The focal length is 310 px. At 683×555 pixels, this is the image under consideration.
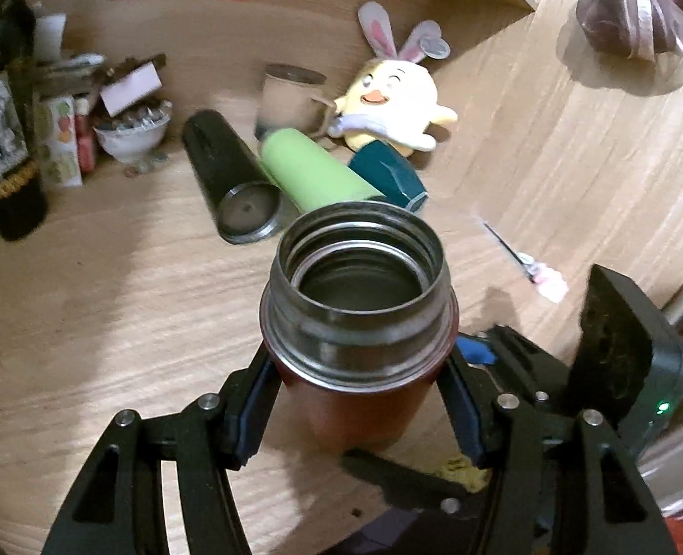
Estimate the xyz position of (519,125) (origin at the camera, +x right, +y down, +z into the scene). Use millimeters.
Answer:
(257, -220, 347)

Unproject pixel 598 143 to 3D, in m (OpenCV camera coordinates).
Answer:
(0.332, -0.172, 0.259)

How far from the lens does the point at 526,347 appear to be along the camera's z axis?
0.601 feet

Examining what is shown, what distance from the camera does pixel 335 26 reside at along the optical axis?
1.205 ft

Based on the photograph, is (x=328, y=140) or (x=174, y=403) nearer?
(x=174, y=403)

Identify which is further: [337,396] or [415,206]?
[415,206]

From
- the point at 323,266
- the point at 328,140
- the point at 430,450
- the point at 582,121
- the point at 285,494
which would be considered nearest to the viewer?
the point at 323,266

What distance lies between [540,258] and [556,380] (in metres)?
0.29

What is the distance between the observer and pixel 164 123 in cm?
28.9

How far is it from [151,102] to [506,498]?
1.447 ft

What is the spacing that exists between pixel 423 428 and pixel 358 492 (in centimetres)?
6.4

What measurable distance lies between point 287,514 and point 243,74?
50.6 cm

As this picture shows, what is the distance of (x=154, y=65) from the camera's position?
0.24 meters

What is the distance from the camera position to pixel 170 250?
0.23m

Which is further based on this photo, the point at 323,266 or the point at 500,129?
the point at 500,129

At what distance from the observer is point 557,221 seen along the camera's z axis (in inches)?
13.48

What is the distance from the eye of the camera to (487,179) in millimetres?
419

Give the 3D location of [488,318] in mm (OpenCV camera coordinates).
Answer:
(148, 43, 281)

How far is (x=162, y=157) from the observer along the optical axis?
1.048 ft

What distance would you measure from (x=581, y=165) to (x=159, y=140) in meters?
0.55

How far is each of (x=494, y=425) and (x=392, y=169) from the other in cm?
31.2

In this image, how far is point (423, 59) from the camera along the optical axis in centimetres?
44.0

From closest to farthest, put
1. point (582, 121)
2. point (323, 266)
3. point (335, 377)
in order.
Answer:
point (335, 377) < point (323, 266) < point (582, 121)
